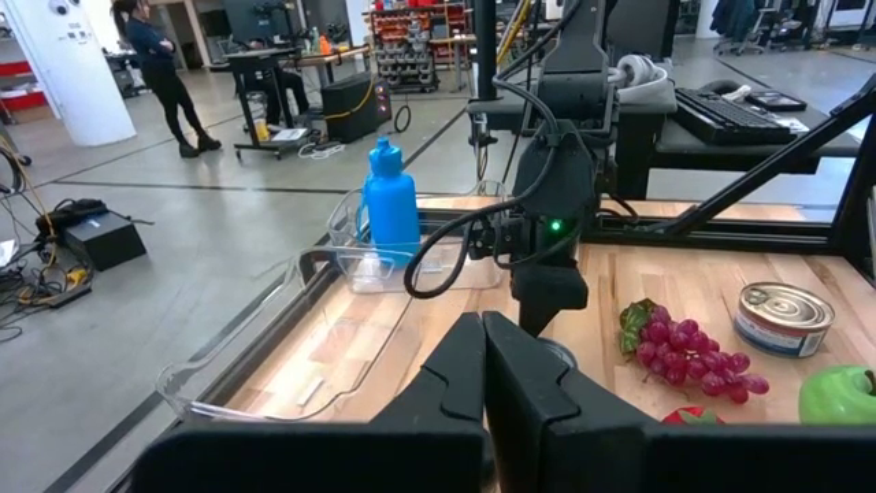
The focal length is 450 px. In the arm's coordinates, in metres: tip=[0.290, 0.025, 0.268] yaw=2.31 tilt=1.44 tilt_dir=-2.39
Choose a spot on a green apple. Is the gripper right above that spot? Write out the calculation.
Green apple: at (838, 392)
Where the gripper would land: below the picture
Error right in the picture ≈ 0.287 m
Error up in the picture ≈ 0.172 m
Picture right, in the arm's axes = (cos(yaw), sin(yaw)) = (cos(2.31), sin(2.31)) = (-0.674, 0.739)
Picture up, in the arm's axes = (-sin(yaw), cos(yaw)) = (-0.739, -0.674)
Move = error right × picture right + error up × picture up = 0.287 × (-0.674, 0.739) + 0.172 × (-0.739, -0.674) = (-0.321, 0.096) m
Target = tip + move = (0.290, 0.025) + (-0.321, 0.096) = (-0.031, 0.121) m
Length of the move = √((-0.321)² + 0.096²) = 0.335 m
Lined up (within 0.02 m)? 0.335 ≥ 0.02, so no
